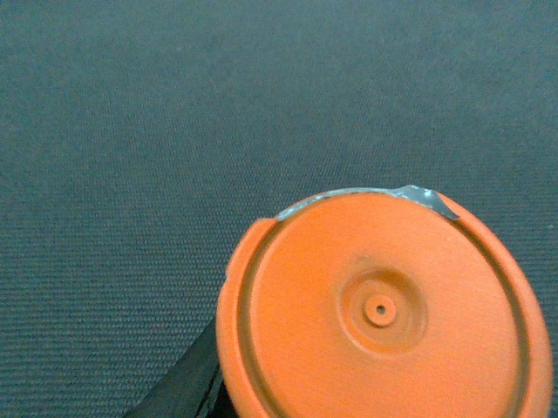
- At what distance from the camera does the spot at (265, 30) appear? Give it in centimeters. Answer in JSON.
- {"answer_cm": 28.3}
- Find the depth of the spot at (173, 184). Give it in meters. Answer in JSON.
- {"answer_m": 0.185}
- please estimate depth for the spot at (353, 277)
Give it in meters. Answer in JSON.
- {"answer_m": 0.062}
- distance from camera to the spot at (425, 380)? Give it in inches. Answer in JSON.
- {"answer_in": 2.3}
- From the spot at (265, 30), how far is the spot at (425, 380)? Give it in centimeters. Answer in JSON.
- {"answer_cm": 29.0}
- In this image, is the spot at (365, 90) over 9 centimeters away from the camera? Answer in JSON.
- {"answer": true}
